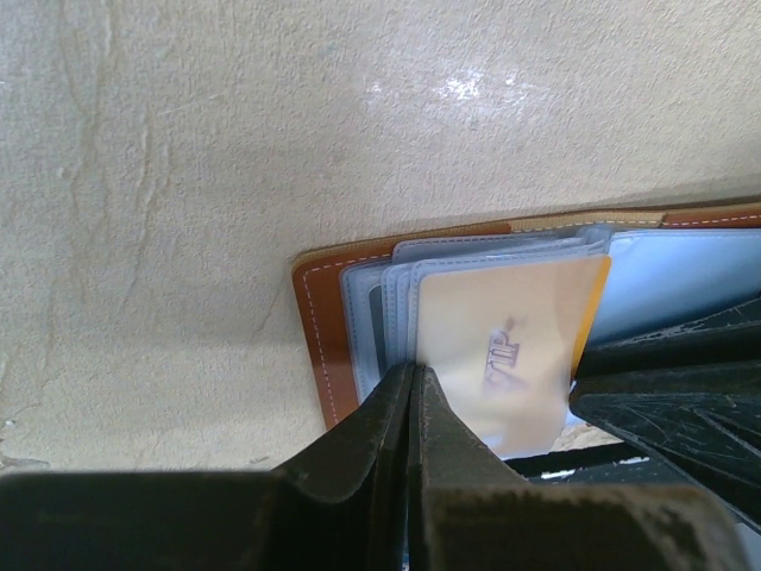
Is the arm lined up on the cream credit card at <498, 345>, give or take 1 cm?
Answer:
no
